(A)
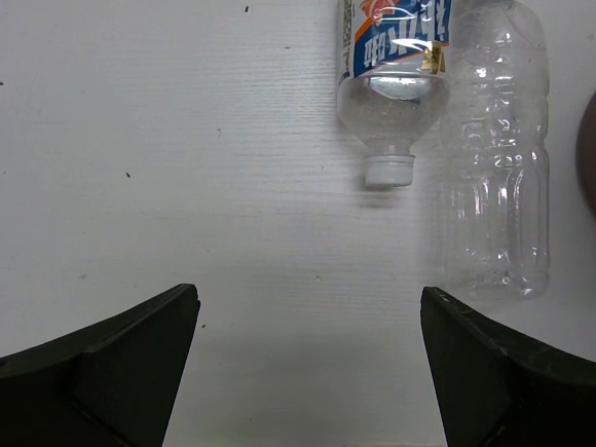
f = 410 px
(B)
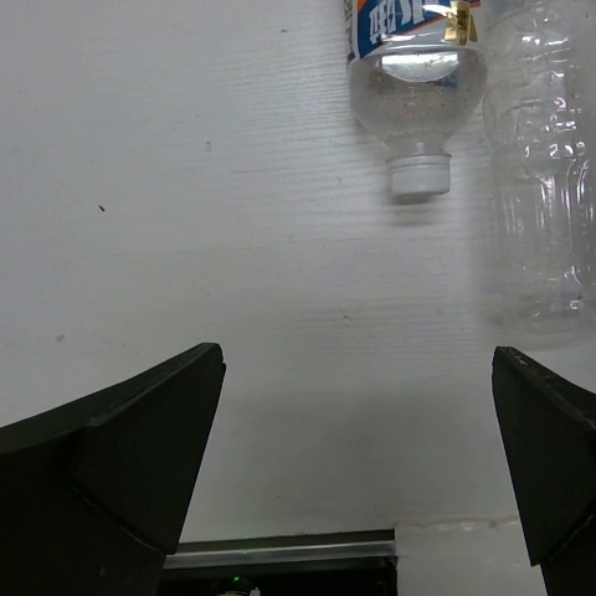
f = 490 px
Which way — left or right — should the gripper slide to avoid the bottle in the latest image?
Left
